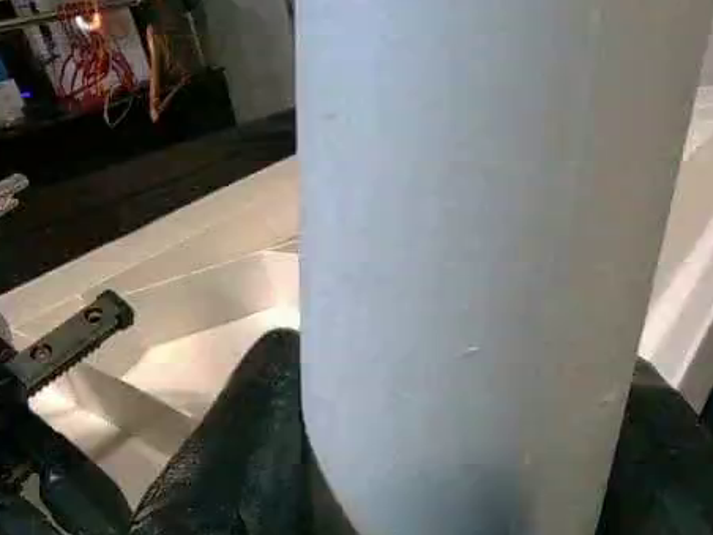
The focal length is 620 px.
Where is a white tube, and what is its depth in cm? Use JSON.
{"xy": [496, 82], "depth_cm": 5.0}
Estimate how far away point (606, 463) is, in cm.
7.4
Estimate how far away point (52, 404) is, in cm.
34.4
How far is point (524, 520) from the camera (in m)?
0.070
